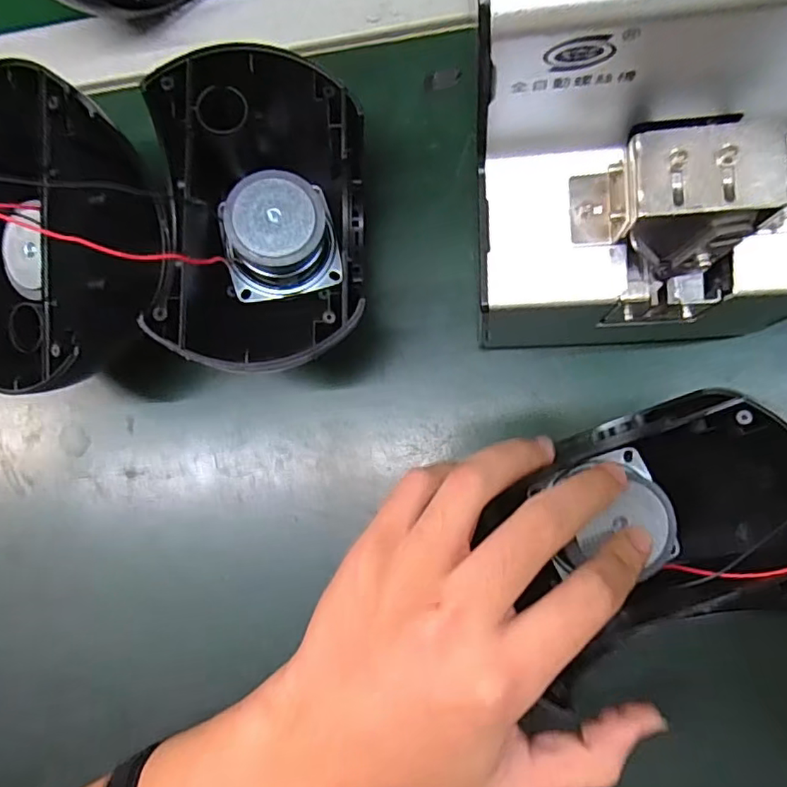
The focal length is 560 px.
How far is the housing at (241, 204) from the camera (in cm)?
25.2
